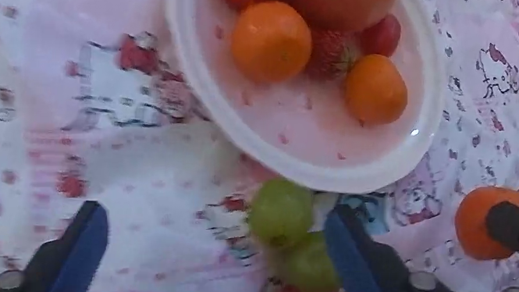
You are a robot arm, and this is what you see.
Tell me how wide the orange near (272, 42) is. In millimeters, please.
approx. 43 mm
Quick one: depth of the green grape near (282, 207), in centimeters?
approx. 15.3 cm
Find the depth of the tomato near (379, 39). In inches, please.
approx. 8.7 in
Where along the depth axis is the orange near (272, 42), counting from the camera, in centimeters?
approx. 17.5 cm
